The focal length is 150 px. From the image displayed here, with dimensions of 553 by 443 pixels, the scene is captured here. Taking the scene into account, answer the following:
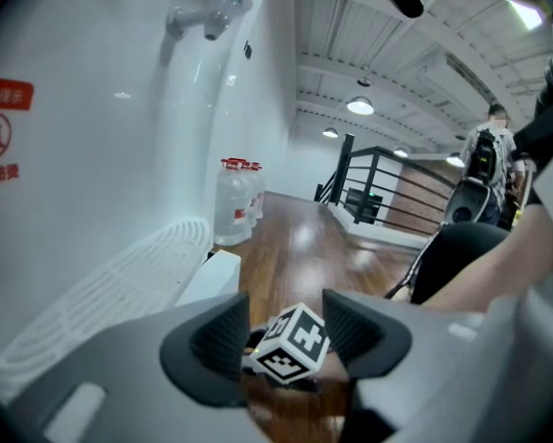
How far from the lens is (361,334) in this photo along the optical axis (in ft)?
0.221

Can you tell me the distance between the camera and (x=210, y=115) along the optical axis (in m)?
0.147

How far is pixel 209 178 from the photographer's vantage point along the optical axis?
0.179 m

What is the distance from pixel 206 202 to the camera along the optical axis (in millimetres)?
188

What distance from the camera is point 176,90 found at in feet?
0.316

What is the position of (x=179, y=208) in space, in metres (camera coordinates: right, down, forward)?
(-0.112, -0.014, 0.157)

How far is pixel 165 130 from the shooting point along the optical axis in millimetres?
107

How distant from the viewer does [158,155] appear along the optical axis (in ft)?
0.364

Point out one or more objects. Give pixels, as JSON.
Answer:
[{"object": "door", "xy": [209, 275]}]

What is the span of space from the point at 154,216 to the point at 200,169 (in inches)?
3.00

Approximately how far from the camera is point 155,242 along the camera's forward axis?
123mm

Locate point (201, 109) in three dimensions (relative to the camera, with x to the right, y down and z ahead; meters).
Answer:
(-0.084, -0.125, 0.135)

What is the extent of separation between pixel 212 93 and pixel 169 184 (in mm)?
117

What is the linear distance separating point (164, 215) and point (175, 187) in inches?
1.28
